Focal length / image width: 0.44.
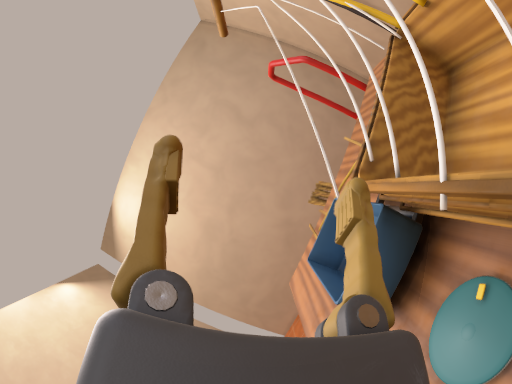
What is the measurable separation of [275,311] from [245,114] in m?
2.250

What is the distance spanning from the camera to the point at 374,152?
0.993 ft

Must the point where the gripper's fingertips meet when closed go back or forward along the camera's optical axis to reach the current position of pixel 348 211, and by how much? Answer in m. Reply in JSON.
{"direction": "back", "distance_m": 0.023}

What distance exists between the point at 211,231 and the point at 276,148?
1.119 meters

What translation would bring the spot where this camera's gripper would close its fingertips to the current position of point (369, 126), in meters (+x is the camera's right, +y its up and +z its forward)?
(0.174, 0.093, 0.177)

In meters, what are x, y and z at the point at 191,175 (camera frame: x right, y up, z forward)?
(-0.693, 0.177, 2.324)

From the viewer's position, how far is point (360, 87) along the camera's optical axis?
3.126ft

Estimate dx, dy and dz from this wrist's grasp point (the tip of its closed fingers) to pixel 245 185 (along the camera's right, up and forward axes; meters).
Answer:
(-0.115, 0.057, 2.181)

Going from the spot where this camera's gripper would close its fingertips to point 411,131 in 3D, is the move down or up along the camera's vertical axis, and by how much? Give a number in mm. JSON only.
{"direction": "up", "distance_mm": 89}

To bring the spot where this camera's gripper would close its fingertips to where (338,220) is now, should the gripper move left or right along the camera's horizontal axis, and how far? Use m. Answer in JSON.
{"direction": "right", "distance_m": 0.043}

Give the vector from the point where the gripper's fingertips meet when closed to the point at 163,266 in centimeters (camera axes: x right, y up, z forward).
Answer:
(-3.5, -3.5, -7.1)

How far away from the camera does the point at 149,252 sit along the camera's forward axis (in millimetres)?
64

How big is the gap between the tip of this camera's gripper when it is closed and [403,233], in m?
0.261

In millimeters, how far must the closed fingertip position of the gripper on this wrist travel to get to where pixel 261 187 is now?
2180

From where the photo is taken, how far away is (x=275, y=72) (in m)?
2.293

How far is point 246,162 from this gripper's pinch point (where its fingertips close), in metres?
2.200

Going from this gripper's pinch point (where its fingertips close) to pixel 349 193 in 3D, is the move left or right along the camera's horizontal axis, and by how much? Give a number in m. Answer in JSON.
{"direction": "right", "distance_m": 0.050}

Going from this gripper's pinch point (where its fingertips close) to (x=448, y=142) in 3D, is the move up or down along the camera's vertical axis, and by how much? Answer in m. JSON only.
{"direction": "up", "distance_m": 0.074}

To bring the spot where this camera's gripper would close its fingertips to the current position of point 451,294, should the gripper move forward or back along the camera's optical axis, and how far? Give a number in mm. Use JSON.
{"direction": "forward", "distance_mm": 44}

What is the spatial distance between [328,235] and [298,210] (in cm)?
184.5
